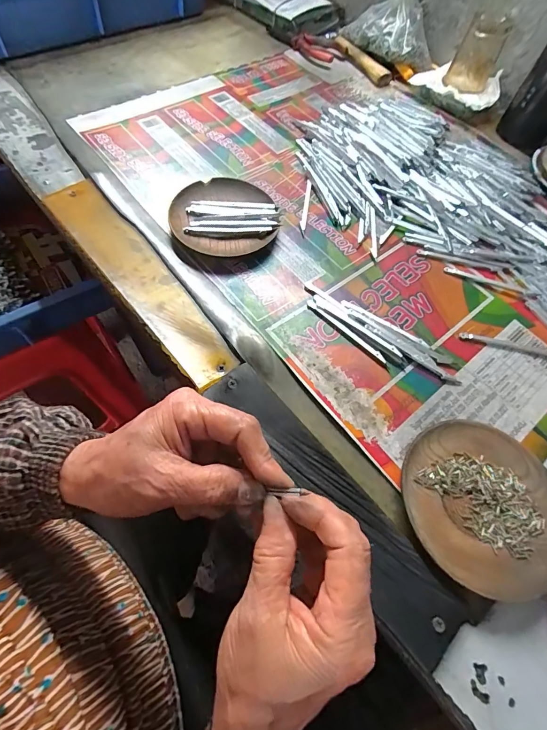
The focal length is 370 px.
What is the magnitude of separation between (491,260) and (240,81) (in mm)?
437

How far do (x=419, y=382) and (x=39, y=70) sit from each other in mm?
644

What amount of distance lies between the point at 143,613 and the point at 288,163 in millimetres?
500

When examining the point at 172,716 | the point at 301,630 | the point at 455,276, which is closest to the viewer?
the point at 301,630

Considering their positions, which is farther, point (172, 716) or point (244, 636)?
point (172, 716)

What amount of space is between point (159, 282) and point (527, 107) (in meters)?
0.533

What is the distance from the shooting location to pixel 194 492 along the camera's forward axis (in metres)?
0.203

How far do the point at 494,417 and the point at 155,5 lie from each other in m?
0.761

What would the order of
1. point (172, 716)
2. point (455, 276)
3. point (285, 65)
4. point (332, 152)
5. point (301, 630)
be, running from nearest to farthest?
1. point (301, 630)
2. point (172, 716)
3. point (455, 276)
4. point (332, 152)
5. point (285, 65)

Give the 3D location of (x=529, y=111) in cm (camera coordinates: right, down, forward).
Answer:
(33.9, -34.1, 48.9)

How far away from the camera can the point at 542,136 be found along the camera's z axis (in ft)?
1.674

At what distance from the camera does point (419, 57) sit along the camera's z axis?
0.542 m

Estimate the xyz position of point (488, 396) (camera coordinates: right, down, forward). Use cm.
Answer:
(18.6, 2.5, 33.9)

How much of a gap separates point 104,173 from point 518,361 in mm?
480

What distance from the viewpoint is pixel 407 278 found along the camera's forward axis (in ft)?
1.280

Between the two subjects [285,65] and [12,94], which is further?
[285,65]

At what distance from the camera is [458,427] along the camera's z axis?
0.308 metres

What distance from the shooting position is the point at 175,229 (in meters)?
0.370

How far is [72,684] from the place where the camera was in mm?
230

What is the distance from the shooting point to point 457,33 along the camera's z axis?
1.728ft

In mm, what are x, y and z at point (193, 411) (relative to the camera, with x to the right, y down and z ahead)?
(-46, 25, 213)

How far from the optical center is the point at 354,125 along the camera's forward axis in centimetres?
47.1
